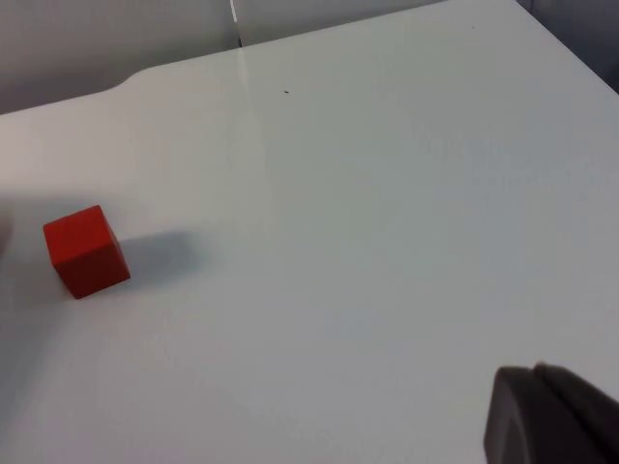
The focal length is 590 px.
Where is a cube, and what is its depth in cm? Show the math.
Position in the image: (85, 249)
Edges: (69, 215), (100, 290)
Apparent size = √((100 - 69)² + (290 - 215)²) = 81 px
Real size ≈ 6.9 cm
Distance from the camera = focal length × real size / apparent size = 590 × 6.9 / 81 = 50.3 cm
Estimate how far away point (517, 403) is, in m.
0.103
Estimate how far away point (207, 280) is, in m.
0.511
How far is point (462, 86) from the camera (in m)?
0.663
